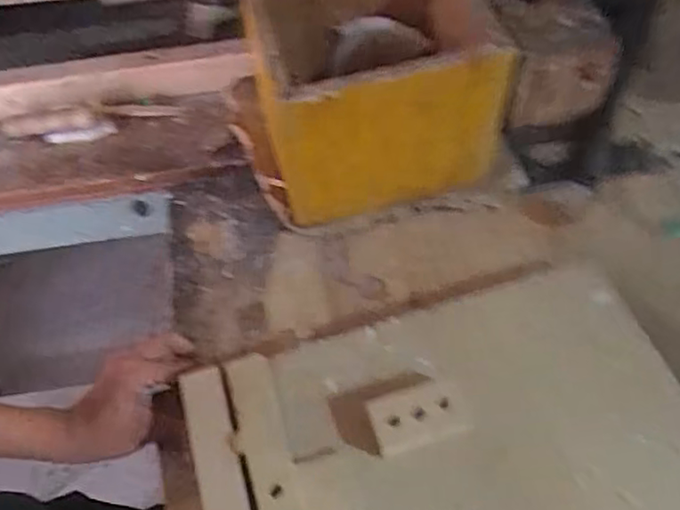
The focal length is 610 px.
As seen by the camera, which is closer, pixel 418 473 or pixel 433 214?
pixel 418 473

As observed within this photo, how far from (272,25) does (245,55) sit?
0.103m

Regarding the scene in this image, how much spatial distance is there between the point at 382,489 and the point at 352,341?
0.415 ft

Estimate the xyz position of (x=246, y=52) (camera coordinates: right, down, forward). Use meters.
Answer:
(-0.110, -0.238, 0.718)

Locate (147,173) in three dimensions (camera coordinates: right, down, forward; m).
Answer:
(-0.223, -0.095, 0.703)

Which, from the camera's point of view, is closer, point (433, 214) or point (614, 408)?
point (614, 408)

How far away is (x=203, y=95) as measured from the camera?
74.6 cm

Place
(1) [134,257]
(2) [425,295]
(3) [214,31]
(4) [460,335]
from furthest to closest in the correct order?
(1) [134,257]
(3) [214,31]
(2) [425,295]
(4) [460,335]

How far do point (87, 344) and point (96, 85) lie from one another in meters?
0.959

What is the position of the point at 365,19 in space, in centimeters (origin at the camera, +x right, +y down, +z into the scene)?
(2.5, -23.8, 62.3)

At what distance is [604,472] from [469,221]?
27.1cm

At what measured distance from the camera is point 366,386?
1.637 ft

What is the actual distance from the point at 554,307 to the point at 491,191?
0.161 meters

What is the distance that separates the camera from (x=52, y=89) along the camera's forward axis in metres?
0.745

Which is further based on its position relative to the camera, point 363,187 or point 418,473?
point 363,187

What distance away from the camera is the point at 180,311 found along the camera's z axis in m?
0.583

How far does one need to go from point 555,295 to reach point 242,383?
0.276m

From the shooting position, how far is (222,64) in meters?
0.728

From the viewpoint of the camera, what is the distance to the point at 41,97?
74.8 centimetres

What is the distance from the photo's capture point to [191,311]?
0.582m

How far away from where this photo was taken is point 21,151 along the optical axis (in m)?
0.737

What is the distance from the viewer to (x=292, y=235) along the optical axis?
62.9 cm

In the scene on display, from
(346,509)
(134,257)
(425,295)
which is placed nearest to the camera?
(346,509)
